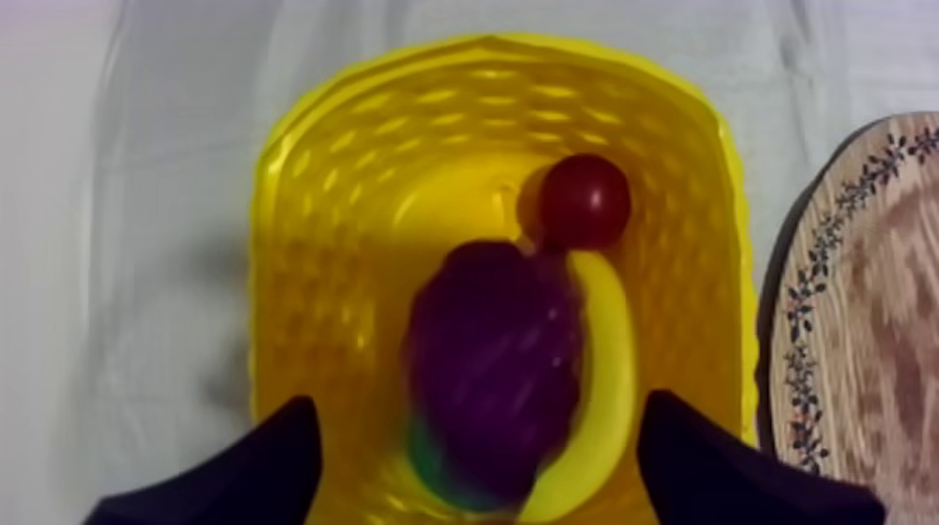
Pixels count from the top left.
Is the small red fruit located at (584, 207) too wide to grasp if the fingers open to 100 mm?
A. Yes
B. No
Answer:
B
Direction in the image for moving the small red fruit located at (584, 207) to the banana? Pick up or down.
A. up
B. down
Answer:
B
